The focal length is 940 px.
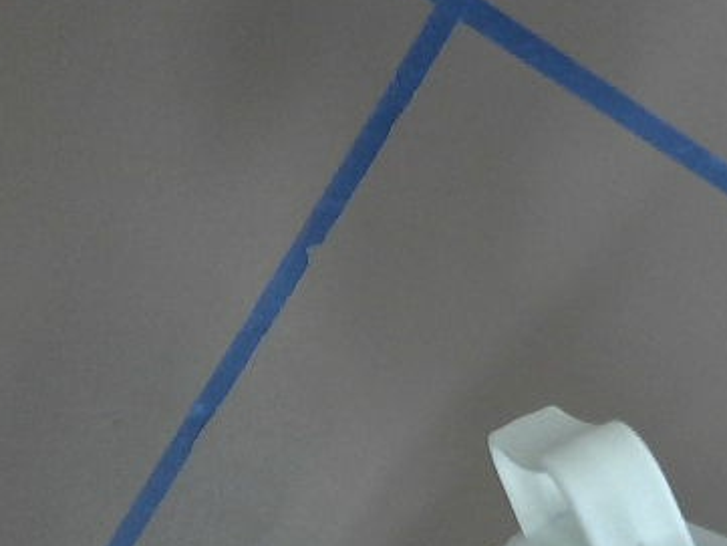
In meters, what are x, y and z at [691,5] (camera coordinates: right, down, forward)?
(0.117, -0.096, 0.331)

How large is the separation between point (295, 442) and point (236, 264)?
8.5 cm

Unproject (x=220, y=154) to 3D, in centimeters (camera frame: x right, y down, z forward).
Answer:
(-4.9, -4.1, 33.4)

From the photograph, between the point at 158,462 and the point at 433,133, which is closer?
the point at 433,133

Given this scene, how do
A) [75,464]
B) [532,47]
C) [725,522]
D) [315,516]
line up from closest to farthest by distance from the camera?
[532,47] < [75,464] < [315,516] < [725,522]

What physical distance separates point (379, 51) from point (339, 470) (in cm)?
17.9

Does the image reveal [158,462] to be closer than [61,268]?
No

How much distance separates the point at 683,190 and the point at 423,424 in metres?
0.144

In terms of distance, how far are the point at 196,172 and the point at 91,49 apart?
0.051 meters

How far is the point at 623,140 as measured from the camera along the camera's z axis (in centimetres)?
35.1

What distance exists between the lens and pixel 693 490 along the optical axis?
439mm

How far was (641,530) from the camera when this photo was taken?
0.158m

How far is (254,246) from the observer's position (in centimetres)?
35.1

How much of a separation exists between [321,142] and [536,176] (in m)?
0.082

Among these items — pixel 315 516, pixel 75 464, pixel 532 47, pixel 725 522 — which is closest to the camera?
pixel 532 47

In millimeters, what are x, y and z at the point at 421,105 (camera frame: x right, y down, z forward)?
(21, -59, 335)

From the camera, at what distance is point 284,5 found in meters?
0.314

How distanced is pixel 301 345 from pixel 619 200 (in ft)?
0.451

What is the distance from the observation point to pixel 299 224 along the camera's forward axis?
0.349 meters

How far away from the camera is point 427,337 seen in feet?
1.242

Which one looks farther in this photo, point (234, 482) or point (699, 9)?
point (234, 482)

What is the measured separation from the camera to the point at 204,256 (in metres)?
0.350

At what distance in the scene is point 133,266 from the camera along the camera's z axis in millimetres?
348
